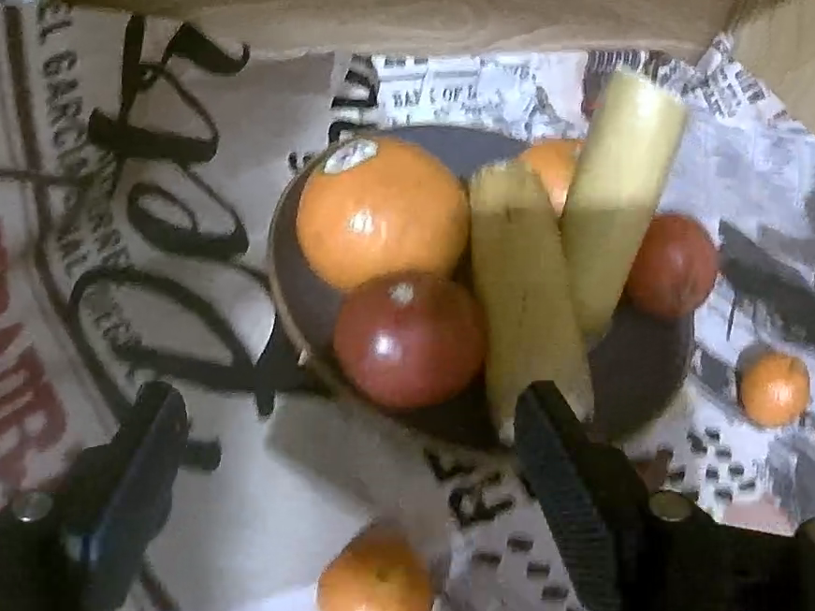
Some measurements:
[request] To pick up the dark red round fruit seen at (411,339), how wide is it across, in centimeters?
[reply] ~4.9 cm
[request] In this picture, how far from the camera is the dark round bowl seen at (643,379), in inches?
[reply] ~8.3 in
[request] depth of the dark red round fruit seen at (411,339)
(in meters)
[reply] ~0.173 m
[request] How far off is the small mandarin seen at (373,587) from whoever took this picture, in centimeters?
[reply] ~14.0 cm
